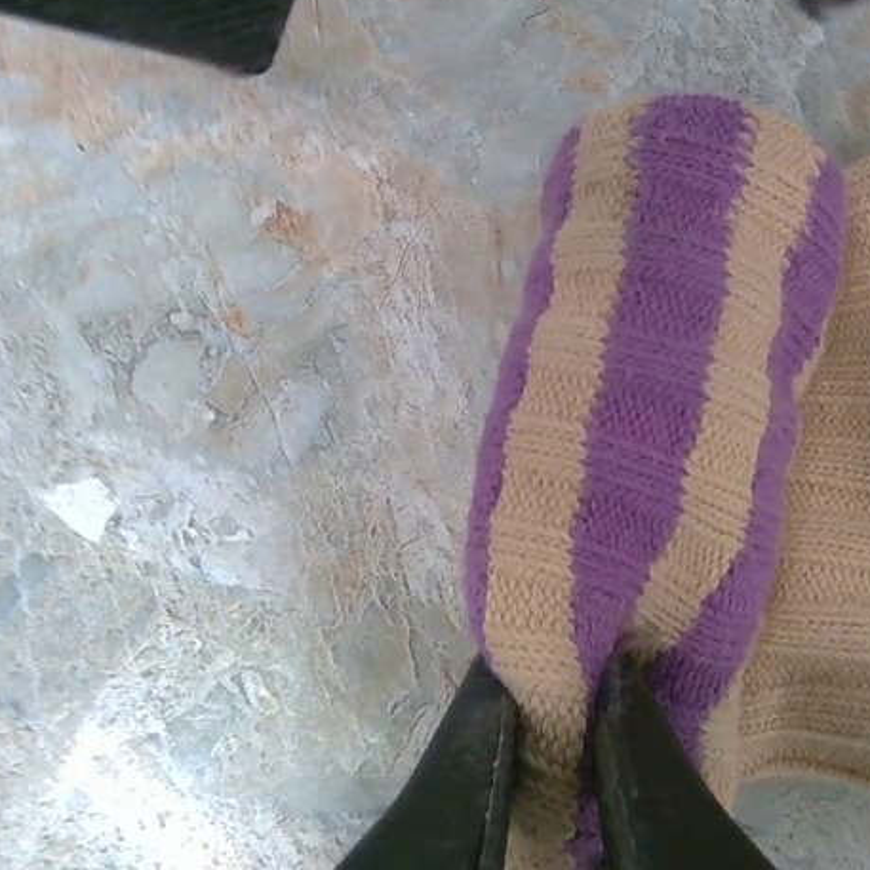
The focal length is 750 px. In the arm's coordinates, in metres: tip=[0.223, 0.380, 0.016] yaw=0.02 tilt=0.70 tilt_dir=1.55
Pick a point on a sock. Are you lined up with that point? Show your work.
Sock: pixel (638, 440)
Spot straight below the gripper: (554, 686)
Gap right in the image ≈ 0.009 m
Gap up in the image ≈ 0.027 m
Image right, in the arm's axes = (cos(yaw), sin(yaw)) = (cos(0.02), sin(0.02)) = (1.000, 0.020)
Image up, in the arm's axes = (-sin(yaw), cos(yaw)) = (-0.020, 1.000)
Move = gap right × image right + gap up × image up = 0.009 × (1.000, 0.020) + 0.027 × (-0.020, 1.000) = (0.008, 0.027) m
Goal = tip + move = (0.223, 0.380) + (0.008, 0.027) = (0.231, 0.407) m
Length of the move = √(0.008² + 0.027²) = 0.028 m
Lined up (within 0.02 m)? 0.028 ≥ 0.02, so no
